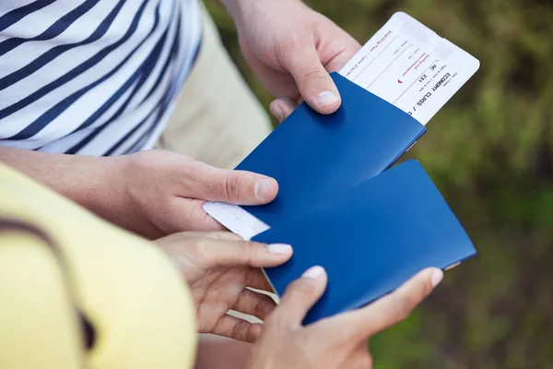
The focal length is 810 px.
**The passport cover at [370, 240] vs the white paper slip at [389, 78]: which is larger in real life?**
the white paper slip

